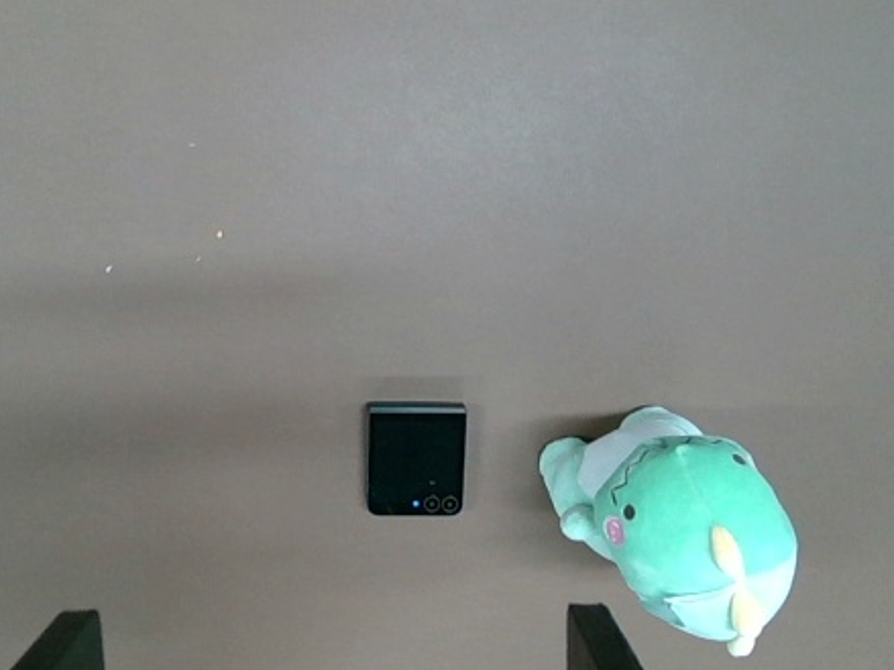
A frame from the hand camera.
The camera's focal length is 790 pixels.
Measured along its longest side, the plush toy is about 14.5 centimeters.
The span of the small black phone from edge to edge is 6.9 centimeters.
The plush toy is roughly 9.6 centimeters across.
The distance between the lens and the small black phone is 56.9 centimeters.
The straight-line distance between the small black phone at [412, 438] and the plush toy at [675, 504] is 20.3 centimeters.
